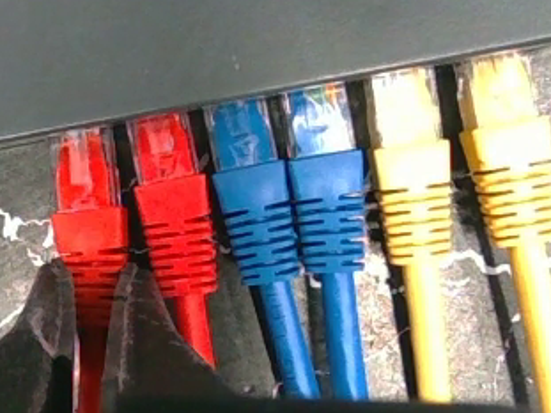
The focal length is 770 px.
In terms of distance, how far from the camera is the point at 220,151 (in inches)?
5.52

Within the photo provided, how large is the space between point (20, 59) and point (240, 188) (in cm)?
4.5

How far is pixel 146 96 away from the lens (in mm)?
131

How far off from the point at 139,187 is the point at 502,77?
67mm

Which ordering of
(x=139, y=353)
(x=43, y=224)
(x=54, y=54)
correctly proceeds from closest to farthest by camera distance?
(x=139, y=353)
(x=54, y=54)
(x=43, y=224)

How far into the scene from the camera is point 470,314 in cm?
16.0

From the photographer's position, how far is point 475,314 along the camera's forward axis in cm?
16.0

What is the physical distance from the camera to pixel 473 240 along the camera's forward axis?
6.26 inches

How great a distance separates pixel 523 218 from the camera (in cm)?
14.4

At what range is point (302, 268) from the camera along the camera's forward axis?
0.506 ft

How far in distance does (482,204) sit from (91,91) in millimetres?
73

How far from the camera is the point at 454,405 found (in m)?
0.035

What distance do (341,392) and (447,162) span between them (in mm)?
46

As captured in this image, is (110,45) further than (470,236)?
No

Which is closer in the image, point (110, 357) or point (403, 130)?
point (110, 357)

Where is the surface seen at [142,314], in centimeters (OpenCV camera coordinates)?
(-2.0, 1.6, 11.2)

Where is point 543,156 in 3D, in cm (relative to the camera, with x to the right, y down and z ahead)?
(4.6, -0.9, 14.3)

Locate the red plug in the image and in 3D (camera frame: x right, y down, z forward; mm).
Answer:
[87,201], at (-34, -1, 135)
